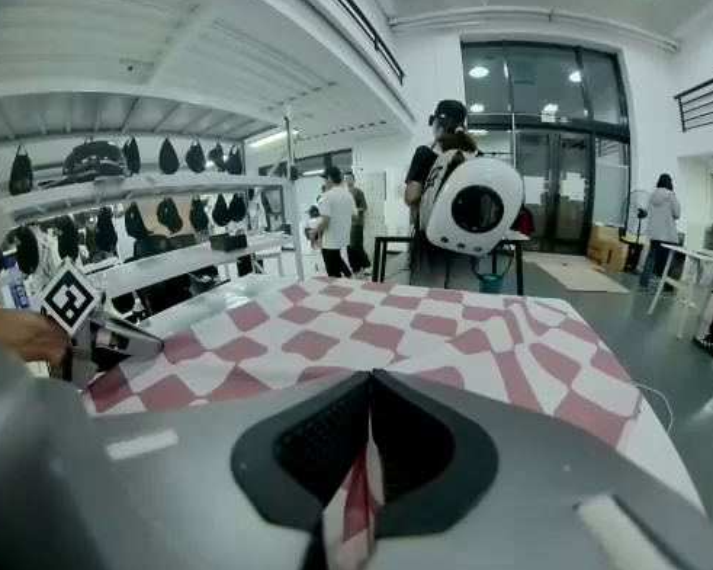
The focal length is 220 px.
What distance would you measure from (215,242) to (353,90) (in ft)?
7.659

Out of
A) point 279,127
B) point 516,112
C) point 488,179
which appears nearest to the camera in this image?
point 488,179

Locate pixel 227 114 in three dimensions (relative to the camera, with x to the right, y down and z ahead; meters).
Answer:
(-0.785, -0.975, 0.977)

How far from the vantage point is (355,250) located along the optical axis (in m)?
2.894

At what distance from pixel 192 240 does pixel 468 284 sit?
2422 millimetres

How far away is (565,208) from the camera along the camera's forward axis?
2836mm

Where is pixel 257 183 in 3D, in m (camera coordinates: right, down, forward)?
(-0.635, -0.625, 1.248)

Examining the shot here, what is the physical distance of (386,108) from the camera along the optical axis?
97.53 inches

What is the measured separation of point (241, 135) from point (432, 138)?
11.217 feet

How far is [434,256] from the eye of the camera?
42.02 inches

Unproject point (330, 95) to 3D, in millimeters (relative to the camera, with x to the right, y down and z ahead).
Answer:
(-413, -2573, 2379)

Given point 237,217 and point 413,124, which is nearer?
point 237,217

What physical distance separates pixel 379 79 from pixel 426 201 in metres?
2.447

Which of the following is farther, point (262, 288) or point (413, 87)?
point (413, 87)

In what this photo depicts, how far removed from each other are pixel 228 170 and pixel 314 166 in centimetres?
393.8

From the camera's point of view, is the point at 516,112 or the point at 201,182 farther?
the point at 516,112

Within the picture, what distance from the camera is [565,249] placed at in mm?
3038

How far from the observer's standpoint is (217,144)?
1358 mm

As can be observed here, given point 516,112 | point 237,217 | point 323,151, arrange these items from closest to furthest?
point 237,217
point 516,112
point 323,151

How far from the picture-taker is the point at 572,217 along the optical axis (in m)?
2.809

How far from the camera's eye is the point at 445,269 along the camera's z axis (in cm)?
108.4

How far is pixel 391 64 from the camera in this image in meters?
2.715

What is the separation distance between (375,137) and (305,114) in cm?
151.9
